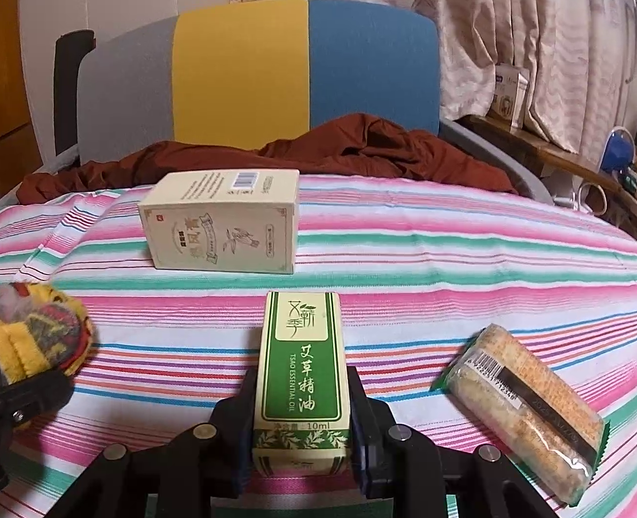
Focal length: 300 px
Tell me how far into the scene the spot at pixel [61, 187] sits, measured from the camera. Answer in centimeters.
37.9 centimeters.
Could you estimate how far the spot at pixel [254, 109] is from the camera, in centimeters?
72.6 centimeters.
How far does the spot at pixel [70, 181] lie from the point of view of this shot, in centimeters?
39.3 centimeters.
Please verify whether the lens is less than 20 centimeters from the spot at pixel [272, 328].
Yes.
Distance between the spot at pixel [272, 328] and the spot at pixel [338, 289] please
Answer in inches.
3.1 inches.
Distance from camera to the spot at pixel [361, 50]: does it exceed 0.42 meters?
Yes.
